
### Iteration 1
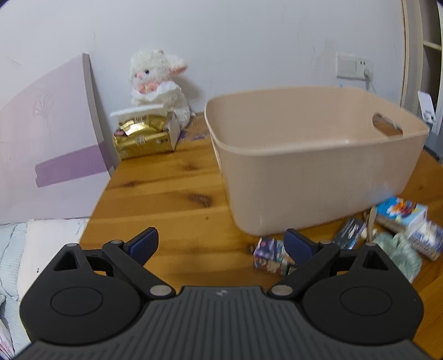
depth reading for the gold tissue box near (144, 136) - 405 mm
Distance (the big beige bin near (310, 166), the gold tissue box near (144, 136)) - 352 mm

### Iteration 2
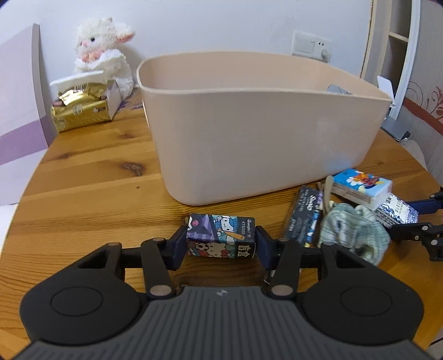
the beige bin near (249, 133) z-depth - 141 mm

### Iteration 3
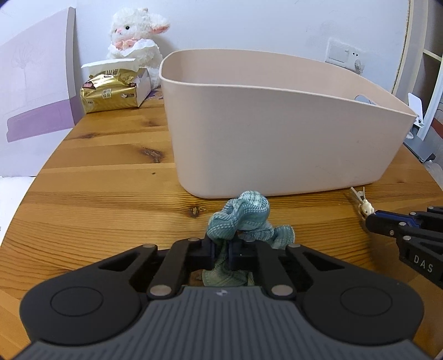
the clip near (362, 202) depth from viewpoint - 190 mm
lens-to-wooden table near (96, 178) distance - 222 mm
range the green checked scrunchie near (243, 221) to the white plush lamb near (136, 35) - 481 mm

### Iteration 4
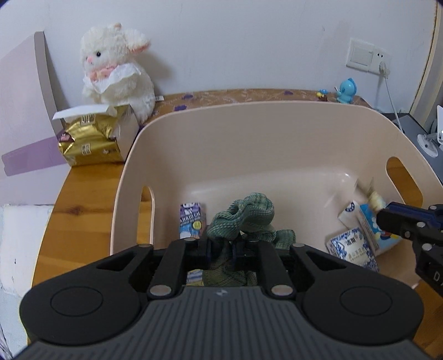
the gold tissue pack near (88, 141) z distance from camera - 294 mm
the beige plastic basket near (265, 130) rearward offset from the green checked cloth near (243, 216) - 105 mm
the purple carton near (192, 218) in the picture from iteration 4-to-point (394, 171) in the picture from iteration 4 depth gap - 68 mm
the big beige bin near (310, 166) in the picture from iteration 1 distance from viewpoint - 154 mm
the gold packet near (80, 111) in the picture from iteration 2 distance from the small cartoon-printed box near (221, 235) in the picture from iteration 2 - 361 mm
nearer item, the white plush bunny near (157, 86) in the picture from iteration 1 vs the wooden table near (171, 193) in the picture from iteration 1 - the wooden table
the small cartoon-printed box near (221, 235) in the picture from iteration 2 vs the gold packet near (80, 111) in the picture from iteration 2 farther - the gold packet
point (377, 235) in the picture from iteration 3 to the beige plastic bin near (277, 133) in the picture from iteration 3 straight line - 165 mm
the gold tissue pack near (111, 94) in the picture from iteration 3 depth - 340 mm
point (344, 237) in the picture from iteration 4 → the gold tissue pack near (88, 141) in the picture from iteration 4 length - 399 mm
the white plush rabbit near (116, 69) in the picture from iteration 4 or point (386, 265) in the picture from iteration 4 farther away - the white plush rabbit near (116, 69) in the picture from iteration 4
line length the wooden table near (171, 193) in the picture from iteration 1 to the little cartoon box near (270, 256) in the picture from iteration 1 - 186 mm
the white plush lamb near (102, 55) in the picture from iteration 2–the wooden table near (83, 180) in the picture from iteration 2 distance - 308 mm
